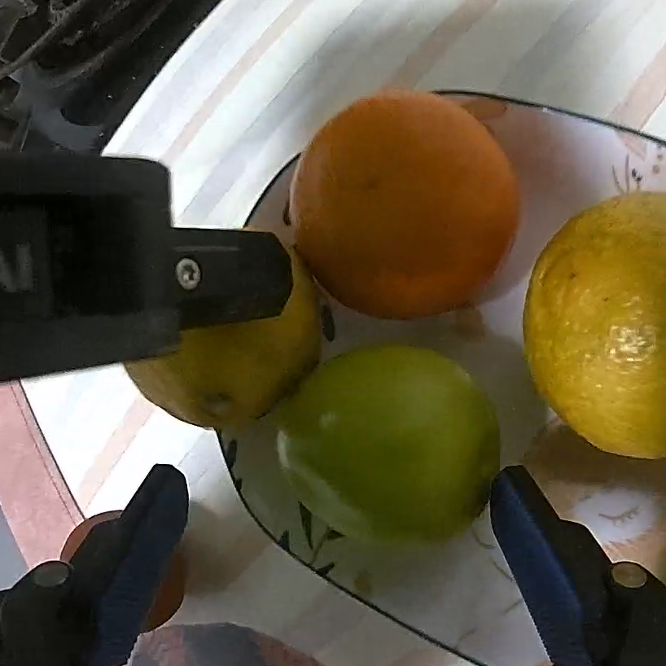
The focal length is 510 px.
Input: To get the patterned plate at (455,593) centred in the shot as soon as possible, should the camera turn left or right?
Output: right
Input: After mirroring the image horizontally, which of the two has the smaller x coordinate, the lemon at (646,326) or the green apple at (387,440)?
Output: the lemon
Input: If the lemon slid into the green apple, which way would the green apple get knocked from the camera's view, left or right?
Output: left
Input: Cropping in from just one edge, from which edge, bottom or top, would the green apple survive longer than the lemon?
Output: top
